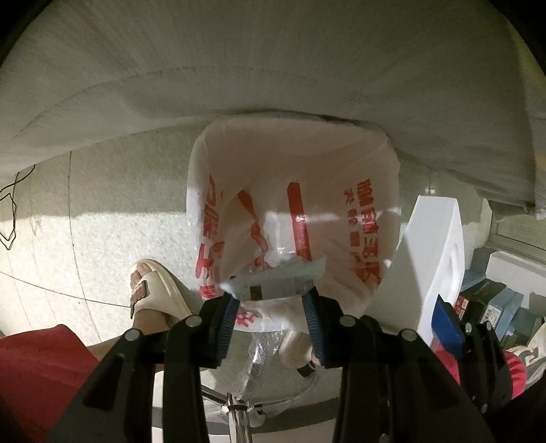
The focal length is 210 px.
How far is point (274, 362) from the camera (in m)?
0.487
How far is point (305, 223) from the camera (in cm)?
40.9
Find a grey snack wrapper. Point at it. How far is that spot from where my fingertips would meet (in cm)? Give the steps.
Where the fingertips would meet: at (270, 283), depth ~ 13.1 cm
Grey snack wrapper: at (276, 283), depth ~ 10.1 cm
Forward = object depth - fingertip depth = 10.1 - 13.1 = -3.0 cm
Right of the fingertips ~ 0.3 cm
Down from the fingertips ~ -0.8 cm
Distance = sqrt(forward**2 + right**2 + down**2) = sqrt((-3.0)**2 + 0.3**2 + (-0.8)**2) = 3.1 cm
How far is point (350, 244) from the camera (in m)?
0.308
